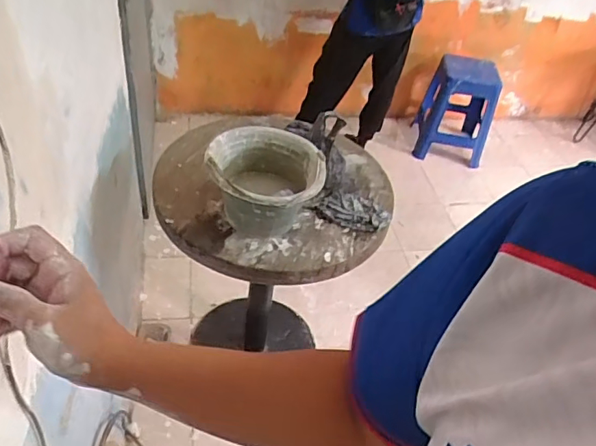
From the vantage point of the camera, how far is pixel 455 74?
8.593 ft

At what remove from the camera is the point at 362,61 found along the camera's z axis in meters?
2.52

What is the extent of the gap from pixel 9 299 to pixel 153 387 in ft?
0.42

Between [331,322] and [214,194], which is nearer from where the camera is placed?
[214,194]

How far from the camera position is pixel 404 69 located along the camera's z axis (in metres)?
2.61

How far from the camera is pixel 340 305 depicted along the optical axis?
6.724ft

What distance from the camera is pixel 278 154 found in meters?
1.19

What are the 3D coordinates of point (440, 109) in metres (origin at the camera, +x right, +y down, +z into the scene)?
(0.775, -0.618, 2.780)

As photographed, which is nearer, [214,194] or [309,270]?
[309,270]

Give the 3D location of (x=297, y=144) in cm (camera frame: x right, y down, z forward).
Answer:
(-0.1, -18.3, 119.1)

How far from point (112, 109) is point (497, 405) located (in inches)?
62.18

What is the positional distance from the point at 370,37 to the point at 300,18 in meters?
0.57

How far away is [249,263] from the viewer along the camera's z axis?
1.09 meters

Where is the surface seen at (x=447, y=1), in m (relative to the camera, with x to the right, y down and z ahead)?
(0.713, -1.058, 2.428)

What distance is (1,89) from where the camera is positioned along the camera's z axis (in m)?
0.64

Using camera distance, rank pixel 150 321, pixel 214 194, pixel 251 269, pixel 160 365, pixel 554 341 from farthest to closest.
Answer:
pixel 150 321
pixel 214 194
pixel 251 269
pixel 160 365
pixel 554 341

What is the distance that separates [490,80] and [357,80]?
2.226 feet

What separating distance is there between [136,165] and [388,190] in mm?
1021

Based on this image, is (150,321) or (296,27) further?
(296,27)

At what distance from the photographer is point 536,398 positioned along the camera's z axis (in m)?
0.21

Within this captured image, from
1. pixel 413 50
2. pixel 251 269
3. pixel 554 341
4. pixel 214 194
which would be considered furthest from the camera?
pixel 413 50

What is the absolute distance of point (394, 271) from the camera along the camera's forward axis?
7.128 feet

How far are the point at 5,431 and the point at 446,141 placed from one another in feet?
8.57
